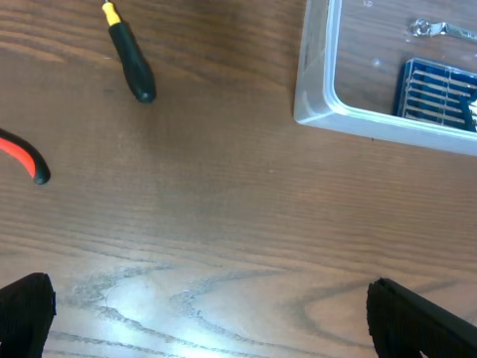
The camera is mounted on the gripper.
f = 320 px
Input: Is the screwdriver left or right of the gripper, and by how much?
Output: 7 centimeters left
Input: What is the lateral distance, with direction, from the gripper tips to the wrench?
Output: 23 centimeters right
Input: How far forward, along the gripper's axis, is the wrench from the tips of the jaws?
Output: 32 centimeters
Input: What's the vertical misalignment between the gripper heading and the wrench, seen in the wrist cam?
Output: 7 centimeters up
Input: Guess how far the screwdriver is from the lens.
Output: 30 centimeters
